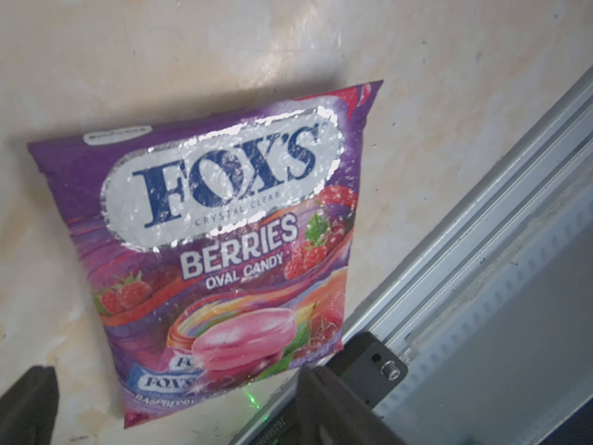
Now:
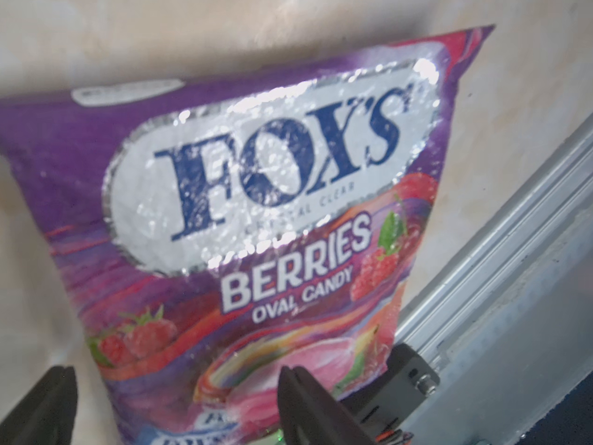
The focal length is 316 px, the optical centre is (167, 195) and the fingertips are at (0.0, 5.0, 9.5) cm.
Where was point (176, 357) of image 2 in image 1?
[152, 310]
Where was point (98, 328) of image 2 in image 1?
[99, 287]
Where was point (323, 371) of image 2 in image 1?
[269, 334]
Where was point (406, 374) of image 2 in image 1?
[369, 358]
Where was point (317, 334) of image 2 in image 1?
[260, 303]
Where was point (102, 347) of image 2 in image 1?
[102, 301]
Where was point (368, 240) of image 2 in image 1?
[296, 234]
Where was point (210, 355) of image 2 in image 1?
[176, 310]
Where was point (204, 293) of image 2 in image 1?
[169, 264]
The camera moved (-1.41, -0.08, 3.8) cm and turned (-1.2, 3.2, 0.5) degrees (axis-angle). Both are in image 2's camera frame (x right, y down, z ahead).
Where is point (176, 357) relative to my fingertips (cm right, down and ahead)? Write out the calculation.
Match in image 1: (152, 310)
Lens distortion: small
Without the rotation = (152, 310) rotated by (1.2, -3.2, -0.5) degrees = (135, 303)
Shift in y = 303 - 357 = -54 px
Pixels from centre = 303 - 195 = 108 px
Depth = (focal length * move down - pixels from centre * move ahead) / shift = (316 * (-0.08) - 108 * 3.8) / (-54) = (-25.28 - 410.4) / (-54) = -435.68 / (-54) = 8.1 cm
Right of the camera: about 0.2 cm
Down from the camera: about 3.8 cm
From the fingertips = (right, down, depth) - fingertips = (0.2, 3.8, 8.1) - (0.0, 5.0, 9.5) = (0.2, -1.2, -1.4) cm
Between the fingers? maybe
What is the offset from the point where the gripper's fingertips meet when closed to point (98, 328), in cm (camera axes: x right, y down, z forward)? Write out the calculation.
Match in image 1: (99, 287)
Lens distortion: small
Without the rotation = (99, 287) rotated by (1.2, -3.2, -0.5) degrees = (82, 282)
Shift in y = 282 - 328 = -46 px
Pixels from centre = 282 - 195 = 87 px
Depth = (focal length * move down - pixels from centre * move ahead) / shift = (316 * (-0.08) - 87 * 3.8) / (-46) = (-25.28 - 330.6) / (-46) = -355.88 / (-46) = 7.7 cm
Right of the camera: about -1.7 cm
Down from the camera: about 3.0 cm
From the fingertips = (right, down, depth) - fingertips = (-1.7, 3.0, 7.7) - (0.0, 5.0, 9.5) = (-1.7, -2.0, -1.8) cm
Between the fingers? no
